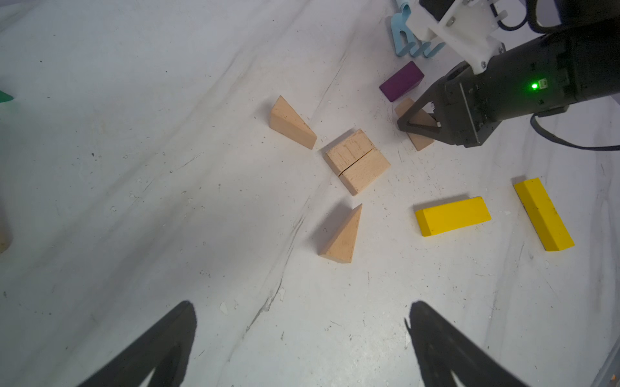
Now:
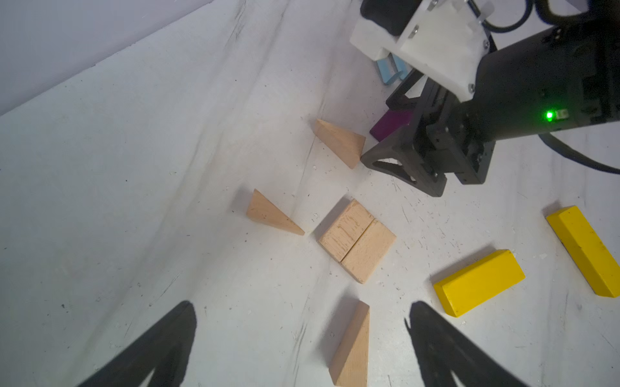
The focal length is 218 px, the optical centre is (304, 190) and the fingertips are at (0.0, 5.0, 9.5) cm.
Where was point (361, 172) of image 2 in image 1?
[368, 114]
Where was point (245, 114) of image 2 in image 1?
[277, 48]
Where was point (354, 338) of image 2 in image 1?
[345, 225]
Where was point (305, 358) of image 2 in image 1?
[299, 243]
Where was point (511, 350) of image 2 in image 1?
[472, 276]
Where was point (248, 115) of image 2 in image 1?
[279, 49]
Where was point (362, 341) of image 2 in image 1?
[352, 226]
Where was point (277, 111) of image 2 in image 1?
[304, 52]
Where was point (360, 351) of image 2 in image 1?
[349, 233]
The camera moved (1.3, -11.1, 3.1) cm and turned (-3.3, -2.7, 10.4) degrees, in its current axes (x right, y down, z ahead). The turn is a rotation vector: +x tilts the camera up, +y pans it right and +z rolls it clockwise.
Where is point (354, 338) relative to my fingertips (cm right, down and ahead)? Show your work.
In image 1: (345, 225)
Lens distortion: small
With the camera's turn undone = (345, 225) rotated by (3.3, 2.7, -10.4) degrees = (360, 204)
Parallax in y = 204 - 338 = -134 px
Pixels from centre = 204 - 190 = 14 px
Depth = (focal length · move down - pixels from centre · move ahead) / parallax = (218 · (-11.1) - 14 · 3.1) / (-134) = (-2419.8 - 43.4) / (-134) = -2463.2 / (-134) = 18.4 cm
Right of the camera ≈ 4.2 cm
Down from the camera ≈ 11.7 cm
Offset = (right, down, depth) - fingertips = (4.2, 11.7, 18.4) - (0.0, 5.0, 9.5) = (4.2, 6.7, 8.9) cm
Between the fingers? no
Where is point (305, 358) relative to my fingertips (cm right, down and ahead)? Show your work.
In image 1: (299, 243)
Lens distortion: small
With the camera's turn undone = (299, 243) rotated by (3.3, 2.7, -10.4) degrees = (318, 229)
Parallax in y = 229 - 358 = -129 px
Pixels from centre = 229 - 190 = 39 px
Depth = (focal length · move down - pixels from centre · move ahead) / parallax = (218 · (-11.1) - 39 · 3.1) / (-129) = (-2419.8 - 120.9) / (-129) = -2540.7 / (-129) = 19.7 cm
Right of the camera ≈ 0.0 cm
Down from the camera ≈ 14.2 cm
Offset = (right, down, depth) - fingertips = (0.0, 14.2, 19.7) - (0.0, 5.0, 9.5) = (0.0, 9.2, 10.2) cm
Between the fingers? no
